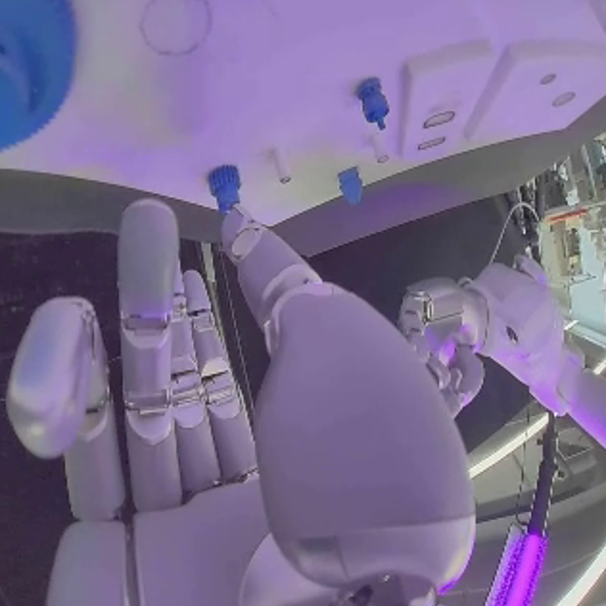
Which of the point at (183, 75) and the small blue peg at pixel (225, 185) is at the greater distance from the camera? Looks like the small blue peg at pixel (225, 185).
